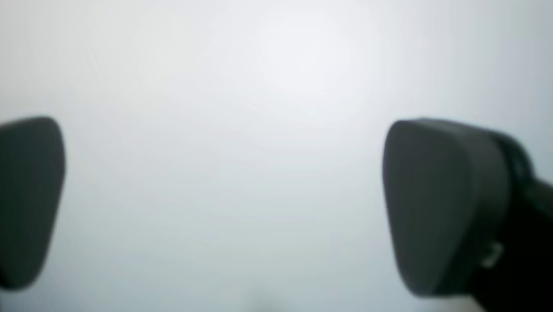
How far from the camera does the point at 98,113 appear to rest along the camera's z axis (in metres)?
0.324

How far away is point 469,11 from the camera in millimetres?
242

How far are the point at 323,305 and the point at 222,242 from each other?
0.077 m

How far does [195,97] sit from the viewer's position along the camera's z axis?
29.6cm

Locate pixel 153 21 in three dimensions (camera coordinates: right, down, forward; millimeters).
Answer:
(-96, -103, 312)

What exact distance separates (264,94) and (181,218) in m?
0.106

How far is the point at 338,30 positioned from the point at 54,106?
24.6 cm

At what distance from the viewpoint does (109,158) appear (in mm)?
318

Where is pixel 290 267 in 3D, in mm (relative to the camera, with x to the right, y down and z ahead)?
(8, 71, 263)

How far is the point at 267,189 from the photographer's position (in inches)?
10.69

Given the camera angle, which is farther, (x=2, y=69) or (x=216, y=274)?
(x=2, y=69)

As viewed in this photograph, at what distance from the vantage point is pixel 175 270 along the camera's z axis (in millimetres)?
290

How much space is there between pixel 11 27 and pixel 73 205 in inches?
7.41

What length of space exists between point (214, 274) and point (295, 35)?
169 mm

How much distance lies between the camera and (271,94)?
0.908 feet

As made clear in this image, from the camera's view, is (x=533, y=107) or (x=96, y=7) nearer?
(x=533, y=107)

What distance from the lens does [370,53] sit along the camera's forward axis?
258mm

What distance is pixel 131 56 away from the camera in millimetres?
317

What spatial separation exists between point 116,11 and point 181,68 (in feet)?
0.270

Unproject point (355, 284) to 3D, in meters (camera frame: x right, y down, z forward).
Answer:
(0.046, 0.076, 0.249)

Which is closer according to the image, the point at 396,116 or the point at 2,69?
the point at 396,116
